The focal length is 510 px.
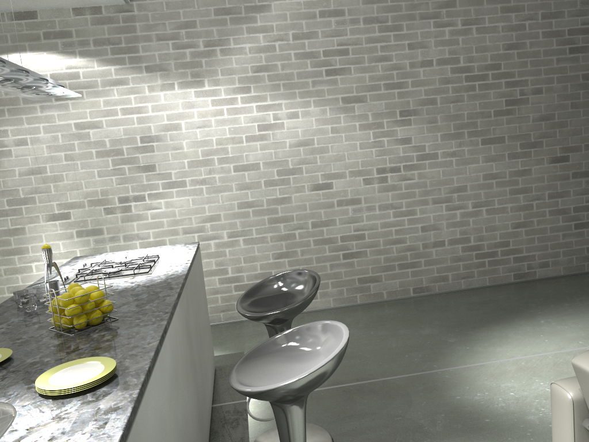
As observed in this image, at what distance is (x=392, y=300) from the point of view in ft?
16.7

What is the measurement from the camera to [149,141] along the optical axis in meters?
4.63

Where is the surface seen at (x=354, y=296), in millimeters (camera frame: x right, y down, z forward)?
(589, 749, 5048)

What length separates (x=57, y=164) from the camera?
4.56 metres

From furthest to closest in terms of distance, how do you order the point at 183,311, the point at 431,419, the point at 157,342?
the point at 431,419, the point at 183,311, the point at 157,342

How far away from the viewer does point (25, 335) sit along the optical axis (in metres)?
1.97

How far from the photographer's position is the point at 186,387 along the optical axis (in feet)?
7.40

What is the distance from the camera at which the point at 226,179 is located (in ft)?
15.6

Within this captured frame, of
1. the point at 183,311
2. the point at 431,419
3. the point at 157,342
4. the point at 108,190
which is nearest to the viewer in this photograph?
the point at 157,342

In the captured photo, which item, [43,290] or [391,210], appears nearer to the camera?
[43,290]

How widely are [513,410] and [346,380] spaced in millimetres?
1055

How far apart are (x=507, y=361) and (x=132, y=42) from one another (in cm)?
398

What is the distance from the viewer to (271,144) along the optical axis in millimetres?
4766

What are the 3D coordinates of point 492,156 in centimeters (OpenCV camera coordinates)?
(195, -63, 504)

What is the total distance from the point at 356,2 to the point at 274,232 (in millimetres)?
2264

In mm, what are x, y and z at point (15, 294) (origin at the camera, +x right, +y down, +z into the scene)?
(-1306, 344, 2391)

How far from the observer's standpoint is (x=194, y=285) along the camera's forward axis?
3.11 m

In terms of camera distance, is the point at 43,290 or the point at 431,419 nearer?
the point at 43,290

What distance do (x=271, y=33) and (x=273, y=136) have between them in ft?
3.02

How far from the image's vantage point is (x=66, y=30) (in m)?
4.44

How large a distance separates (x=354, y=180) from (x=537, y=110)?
6.44 ft

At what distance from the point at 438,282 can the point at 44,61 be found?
4.21 meters
